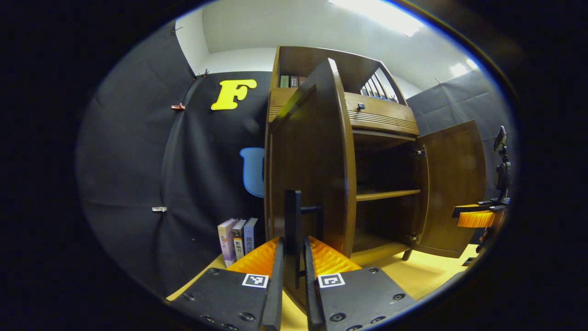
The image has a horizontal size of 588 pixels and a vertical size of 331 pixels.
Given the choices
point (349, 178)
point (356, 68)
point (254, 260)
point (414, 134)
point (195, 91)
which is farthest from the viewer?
point (195, 91)

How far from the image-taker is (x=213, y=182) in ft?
2.458

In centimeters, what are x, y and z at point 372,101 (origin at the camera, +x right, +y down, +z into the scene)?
(29.0, -27.2, 42.5)

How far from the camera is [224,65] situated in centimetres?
90.4

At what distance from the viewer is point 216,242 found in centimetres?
69.4

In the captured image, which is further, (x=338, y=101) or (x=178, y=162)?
(x=178, y=162)

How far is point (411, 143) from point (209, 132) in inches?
41.63

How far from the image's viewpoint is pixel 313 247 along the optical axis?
0.105 meters

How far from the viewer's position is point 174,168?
686 millimetres

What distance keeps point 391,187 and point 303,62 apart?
0.891 meters

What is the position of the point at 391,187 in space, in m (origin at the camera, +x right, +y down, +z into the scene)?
(0.488, 0.113, 0.606)

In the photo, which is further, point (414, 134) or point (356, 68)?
point (356, 68)

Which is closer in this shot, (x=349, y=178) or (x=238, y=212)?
(x=349, y=178)

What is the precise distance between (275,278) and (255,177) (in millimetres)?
759

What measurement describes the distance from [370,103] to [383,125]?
10.2cm

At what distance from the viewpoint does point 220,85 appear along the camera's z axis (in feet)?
2.757

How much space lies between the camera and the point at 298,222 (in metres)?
0.106

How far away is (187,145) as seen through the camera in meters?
0.729

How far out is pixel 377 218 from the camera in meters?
0.716

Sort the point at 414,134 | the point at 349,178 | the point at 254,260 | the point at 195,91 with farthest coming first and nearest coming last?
the point at 195,91, the point at 414,134, the point at 349,178, the point at 254,260

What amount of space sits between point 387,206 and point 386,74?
0.811 metres

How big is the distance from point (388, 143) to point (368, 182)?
35.5cm

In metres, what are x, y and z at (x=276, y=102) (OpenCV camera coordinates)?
(-0.048, -0.224, 0.406)
